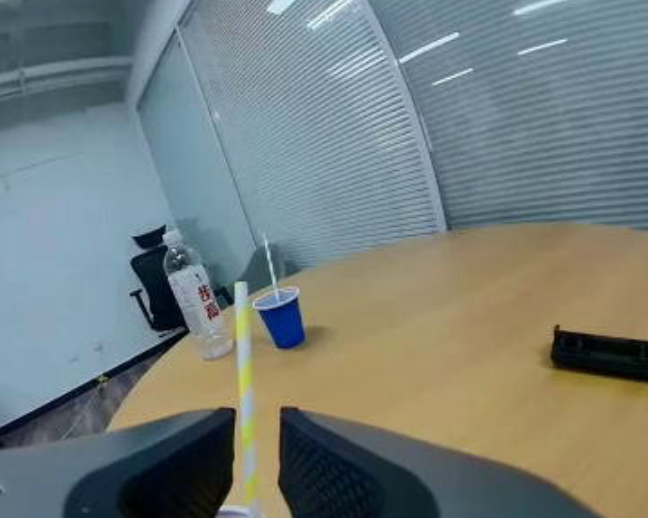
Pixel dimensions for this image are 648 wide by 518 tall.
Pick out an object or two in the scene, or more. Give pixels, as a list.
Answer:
- striped straw (244,361)

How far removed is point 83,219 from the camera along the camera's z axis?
1.854 meters

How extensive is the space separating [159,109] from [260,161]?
1312 mm

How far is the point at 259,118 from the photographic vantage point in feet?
4.265

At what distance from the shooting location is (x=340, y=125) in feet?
3.526

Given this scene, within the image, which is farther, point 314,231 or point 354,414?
point 314,231

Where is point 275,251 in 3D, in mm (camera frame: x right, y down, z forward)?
(-261, -41, 1458)

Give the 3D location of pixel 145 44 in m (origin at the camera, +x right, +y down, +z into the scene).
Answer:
(-1.357, -1.837, 1.619)

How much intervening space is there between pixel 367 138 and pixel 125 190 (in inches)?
91.67

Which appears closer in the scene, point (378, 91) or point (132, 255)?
point (378, 91)

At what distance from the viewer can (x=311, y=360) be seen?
0.359 metres

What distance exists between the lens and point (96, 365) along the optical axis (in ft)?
6.006

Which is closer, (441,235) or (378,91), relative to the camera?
(441,235)

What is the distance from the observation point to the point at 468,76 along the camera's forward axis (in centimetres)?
74.8

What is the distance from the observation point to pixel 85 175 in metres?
1.870

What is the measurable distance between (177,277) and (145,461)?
38.5cm

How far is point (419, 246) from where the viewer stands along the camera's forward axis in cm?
78.7

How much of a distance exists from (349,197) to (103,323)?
7.813 ft
